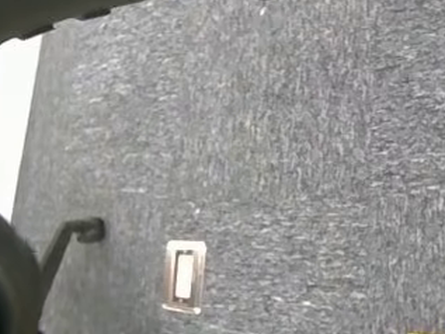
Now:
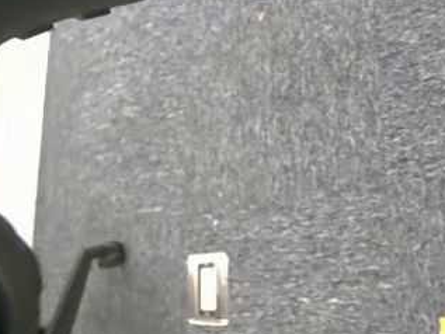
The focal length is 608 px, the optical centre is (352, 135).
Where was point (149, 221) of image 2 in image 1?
[132, 201]
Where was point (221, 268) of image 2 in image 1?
[198, 257]
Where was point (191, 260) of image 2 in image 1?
[170, 245]
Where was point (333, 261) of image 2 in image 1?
[310, 265]
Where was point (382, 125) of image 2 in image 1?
[372, 136]
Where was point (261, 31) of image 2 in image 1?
[261, 26]
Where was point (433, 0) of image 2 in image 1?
[434, 19]
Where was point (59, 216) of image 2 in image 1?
[42, 184]
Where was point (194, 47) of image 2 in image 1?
[193, 32]
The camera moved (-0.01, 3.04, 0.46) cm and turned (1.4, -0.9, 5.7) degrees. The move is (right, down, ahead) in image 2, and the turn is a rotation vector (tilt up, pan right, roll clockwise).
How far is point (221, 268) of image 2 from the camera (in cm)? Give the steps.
Match in image 1: (198, 257)
Lens distortion: small
With the camera's turn undone = (198, 257) rotated by (-1.4, 0.9, -5.7) degrees = (221, 286)
Shift in y = 286 - 268 = 18 px
Pixels from centre = 286 - 135 = 151 px
Depth = (focal length · move down - pixels from centre · move ahead) / shift = (608 · 3.04 - 151 · 0.46) / 18 = (1848.32 - 69.46) / 18 = 1778.86 / 18 = 98.8 cm
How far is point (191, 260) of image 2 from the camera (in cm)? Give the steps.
Match in image 1: (170, 245)
Lens distortion: small
With the camera's turn undone = (170, 245) rotated by (-1.4, 0.9, -5.7) degrees = (192, 277)
Shift in y = 277 - 260 = 17 px
Pixels from centre = 277 - 135 = 142 px
Depth = (focal length · move down - pixels from centre · move ahead) / shift = (608 · 3.04 - 142 · 0.46) / 17 = (1848.32 - 65.32) / 17 = 1783 / 17 = 104.9 cm
